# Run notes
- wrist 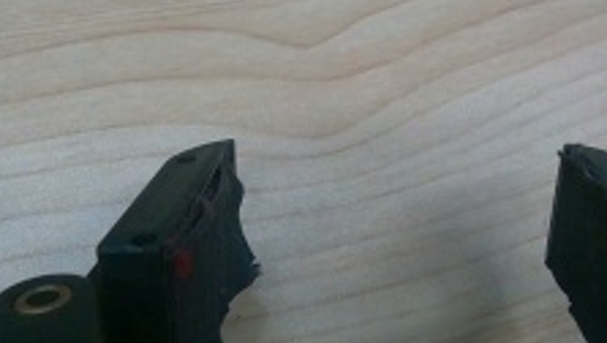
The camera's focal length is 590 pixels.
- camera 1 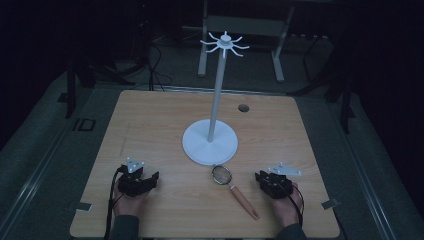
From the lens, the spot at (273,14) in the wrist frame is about 14.4 cm away.
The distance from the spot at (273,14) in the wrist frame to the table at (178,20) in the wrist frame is 2.3 cm.
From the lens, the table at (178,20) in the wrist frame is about 14.3 cm away.
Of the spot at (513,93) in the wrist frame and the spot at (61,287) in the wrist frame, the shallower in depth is the spot at (61,287) in the wrist frame.
